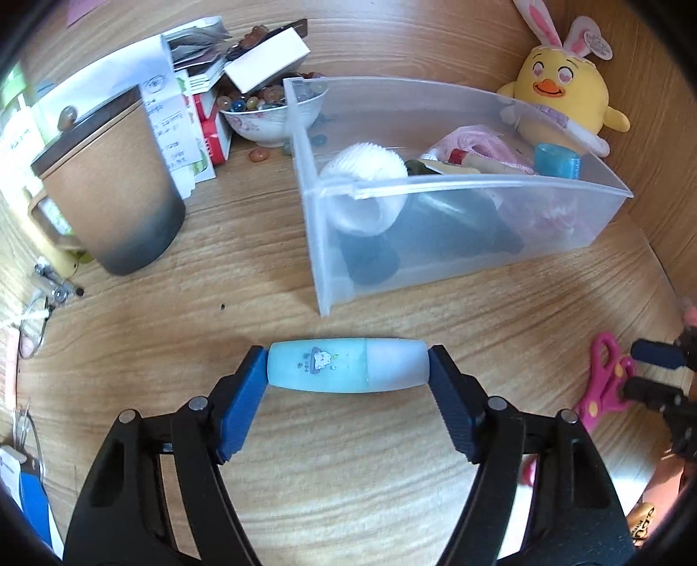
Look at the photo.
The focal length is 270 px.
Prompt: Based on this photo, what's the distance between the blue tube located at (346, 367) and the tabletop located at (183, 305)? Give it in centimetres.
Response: 10.4

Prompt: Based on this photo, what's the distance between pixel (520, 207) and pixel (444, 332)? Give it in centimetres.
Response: 7.5

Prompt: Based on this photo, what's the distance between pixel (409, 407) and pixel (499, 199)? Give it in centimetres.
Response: 10.0

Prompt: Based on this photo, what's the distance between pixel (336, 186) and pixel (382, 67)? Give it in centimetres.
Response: 29.9

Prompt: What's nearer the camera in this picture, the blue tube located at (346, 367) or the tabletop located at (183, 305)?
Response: blue tube

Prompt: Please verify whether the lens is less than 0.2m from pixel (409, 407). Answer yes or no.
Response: yes

